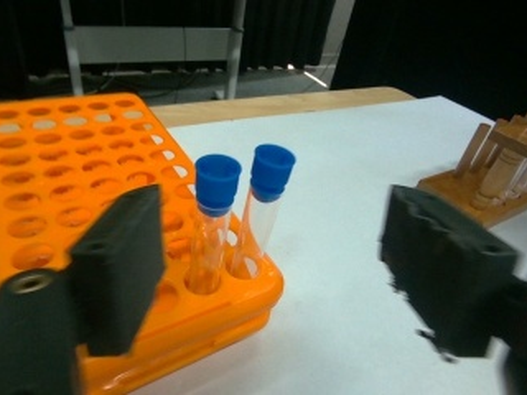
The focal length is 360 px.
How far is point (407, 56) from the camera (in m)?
1.275
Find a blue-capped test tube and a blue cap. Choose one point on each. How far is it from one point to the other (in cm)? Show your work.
Blue-capped test tube: at (275, 160), depth ≈ 13.7 cm
Blue cap: at (218, 167), depth ≈ 12.8 cm
Gap in the image plane ≈ 2.2 cm
Depth gap = 13.7 - 12.8 = 0.9 cm
Distance = √(gap in the image plane² + depth gap²) = √(2.2² + 0.9²) = 2.4 cm
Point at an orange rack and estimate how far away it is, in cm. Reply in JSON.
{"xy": [74, 150], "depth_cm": 24.4}
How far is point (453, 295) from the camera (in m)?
0.069
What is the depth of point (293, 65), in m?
2.556
